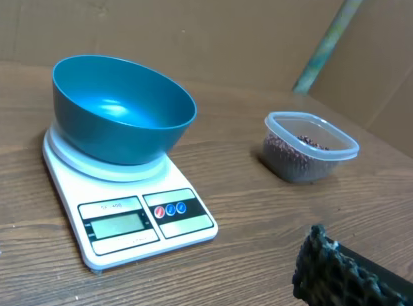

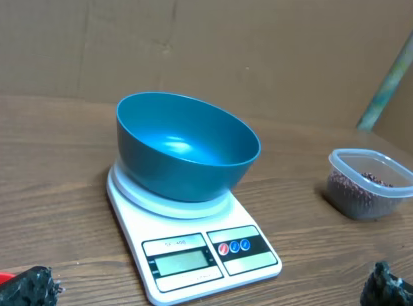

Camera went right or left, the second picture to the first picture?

Right.

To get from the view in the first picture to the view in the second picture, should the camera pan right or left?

Left.

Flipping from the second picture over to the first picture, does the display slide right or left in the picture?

Left.

